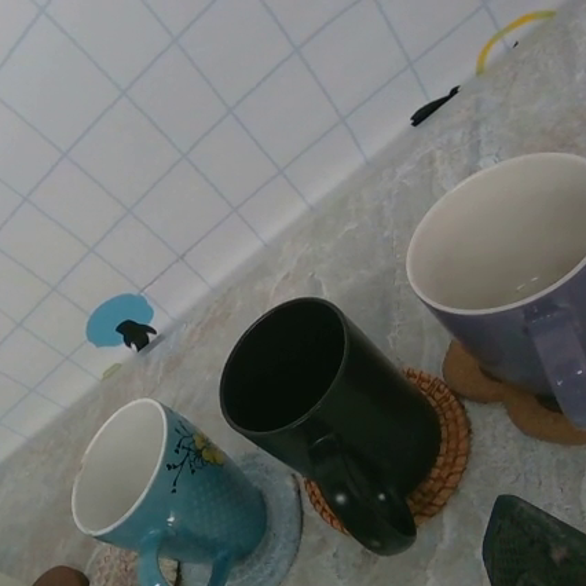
Plotting raw top-origin pixel (x, y) centers on a standard y-up chart, which point sits nearer the chart's top, the lavender mug located at (524, 260) or the blue mug located at (158, 491)?
1. the blue mug
2. the lavender mug
Answer: 1
To carry something from the lavender mug located at (524, 260) over to the black mug located at (329, 402), which direction in the camera image does the arm travel, left or right?
1. right
2. left
Answer: 2
If the robot clears objects from left to right in the image, which does it pick first, the woven reddish-brown disc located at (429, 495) or the blue mug located at (158, 491)?
1. the woven reddish-brown disc
2. the blue mug
Answer: 2
One person says the woven reddish-brown disc is left of the black mug located at (329, 402) in the camera view; another says right. Which word did the mistaken person use: right or left?
1. left
2. right
Answer: 1
